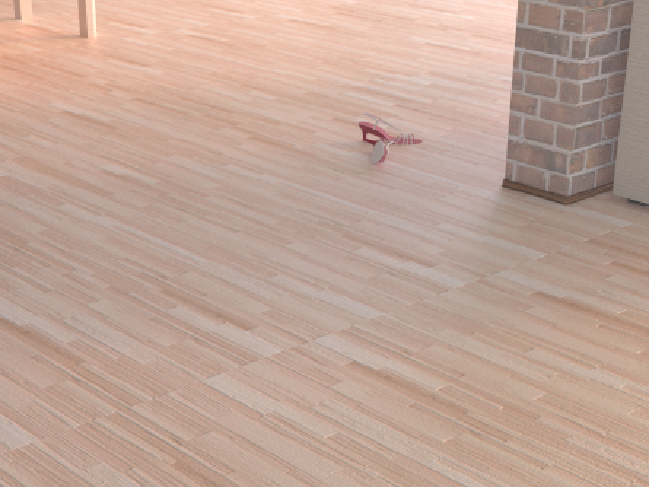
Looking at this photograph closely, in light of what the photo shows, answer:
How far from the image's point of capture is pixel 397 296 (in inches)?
105

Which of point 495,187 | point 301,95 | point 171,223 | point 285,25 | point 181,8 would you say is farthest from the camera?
point 181,8

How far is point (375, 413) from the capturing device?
217 centimetres

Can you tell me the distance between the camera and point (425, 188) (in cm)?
336

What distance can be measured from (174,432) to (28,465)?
0.80ft

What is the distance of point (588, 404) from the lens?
87.2 inches

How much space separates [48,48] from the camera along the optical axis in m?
4.96

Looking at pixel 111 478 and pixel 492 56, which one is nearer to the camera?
pixel 111 478

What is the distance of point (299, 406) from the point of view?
2.20 metres

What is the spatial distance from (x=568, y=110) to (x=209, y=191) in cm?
91

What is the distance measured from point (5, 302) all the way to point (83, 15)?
8.98 ft

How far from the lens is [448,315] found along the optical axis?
258cm

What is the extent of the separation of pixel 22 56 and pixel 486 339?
2887 mm

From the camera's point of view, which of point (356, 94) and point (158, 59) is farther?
point (158, 59)

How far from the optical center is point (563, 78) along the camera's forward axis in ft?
10.4

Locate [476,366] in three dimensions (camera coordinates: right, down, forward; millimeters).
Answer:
(277, 225, 2354)

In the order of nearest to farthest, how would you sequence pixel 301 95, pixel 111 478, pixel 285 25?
pixel 111 478, pixel 301 95, pixel 285 25

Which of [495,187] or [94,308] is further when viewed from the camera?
[495,187]

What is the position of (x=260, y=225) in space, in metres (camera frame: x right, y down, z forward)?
(-0.15, -0.04, 3.08)

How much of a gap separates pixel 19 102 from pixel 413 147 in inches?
51.7

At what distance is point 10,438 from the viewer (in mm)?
2073

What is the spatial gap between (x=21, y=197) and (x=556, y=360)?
1.51m

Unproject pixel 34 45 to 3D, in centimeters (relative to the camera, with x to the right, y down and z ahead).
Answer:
(-110, -75, 501)
